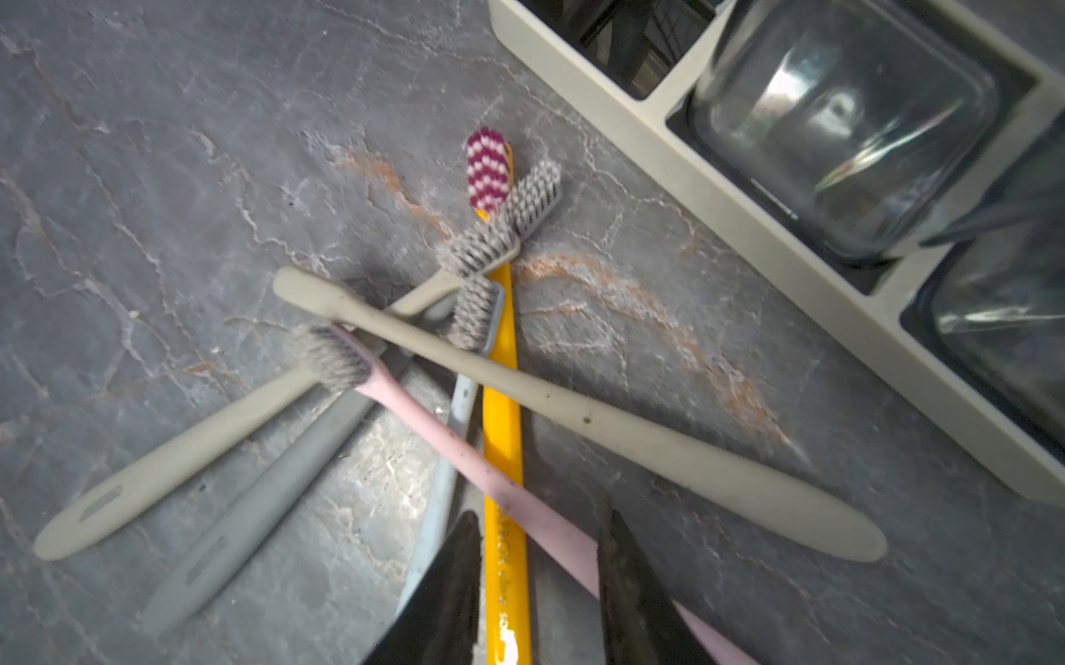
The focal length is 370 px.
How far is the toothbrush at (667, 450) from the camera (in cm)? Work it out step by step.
True size ≈ 19.2 cm
Edge pixels: (278, 271), (885, 551)
Apparent size = √((885 − 278)² + (551 − 271)²) = 668 px
Distance = focal length × true size / apparent size = 370 × 19.2 / 668 = 10.6 cm
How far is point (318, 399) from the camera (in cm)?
12.4
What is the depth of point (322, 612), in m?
0.118
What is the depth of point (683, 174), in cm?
10.9
